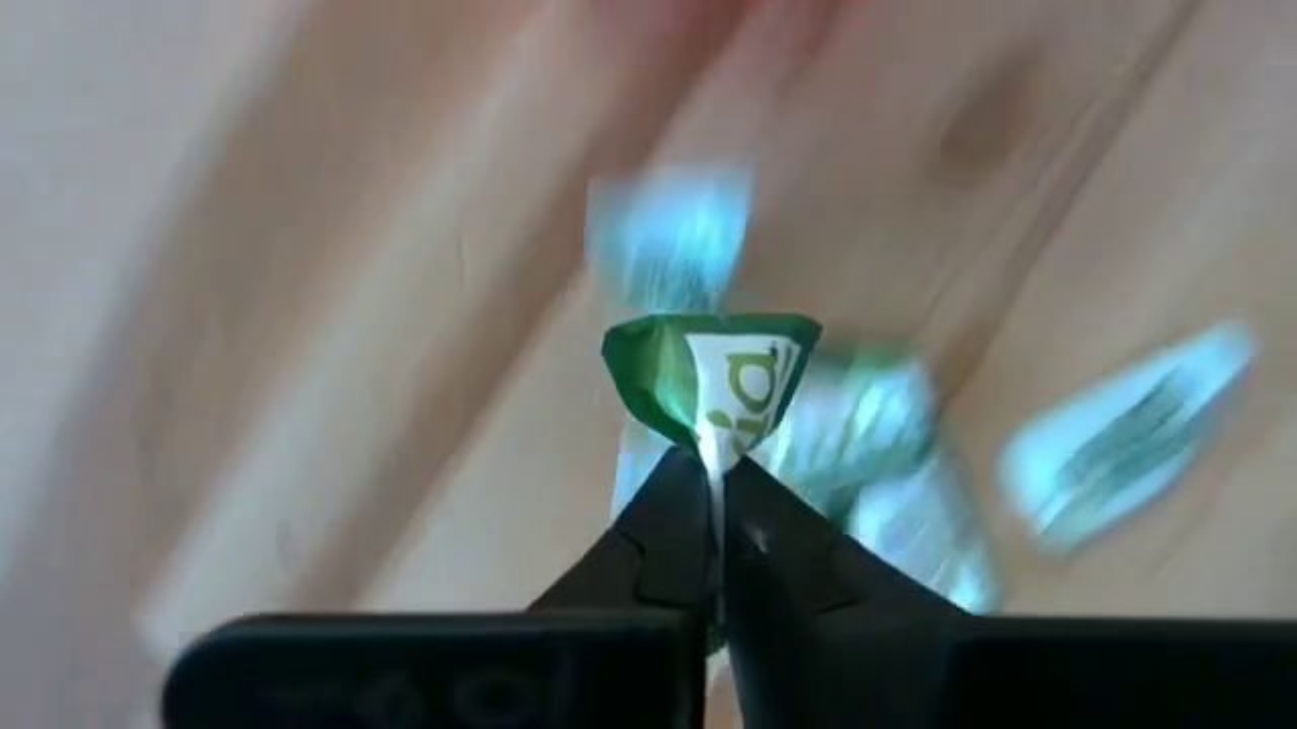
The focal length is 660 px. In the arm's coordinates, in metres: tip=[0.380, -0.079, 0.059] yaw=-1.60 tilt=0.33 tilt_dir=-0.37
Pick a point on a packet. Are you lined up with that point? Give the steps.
Packet: at (714, 385)
Going straight down, the gripper lands at: (668, 437)
Offset right in the picture ~ -0.003 m
Offset up in the picture ~ 0.018 m
Picture right, in the arm's axes = (cos(yaw), sin(yaw)) = (cos(-1.60), sin(-1.60)) = (-0.029, -1.000)
Picture up, in the arm's axes = (-sin(yaw), cos(yaw)) = (1.000, -0.029)
Move = offset right * picture right + offset up * picture up = -0.003 * (-0.029, -1.000) + 0.018 * (1.000, -0.029) = (0.018, 0.002) m
New position = tip + move = (0.380, -0.079) + (0.018, 0.002) = (0.398, -0.077) m
Length of the move = sqrt(0.018**2 + 0.002**2) = 0.018 m
Lined up (within 0.02 m)? 0.018 < 0.02, so yes
